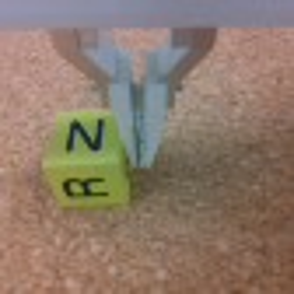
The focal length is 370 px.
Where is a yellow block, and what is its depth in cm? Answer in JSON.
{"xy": [85, 162], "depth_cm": 17.1}
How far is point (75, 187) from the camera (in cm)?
18.5
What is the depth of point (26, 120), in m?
0.23
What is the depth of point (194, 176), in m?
0.19
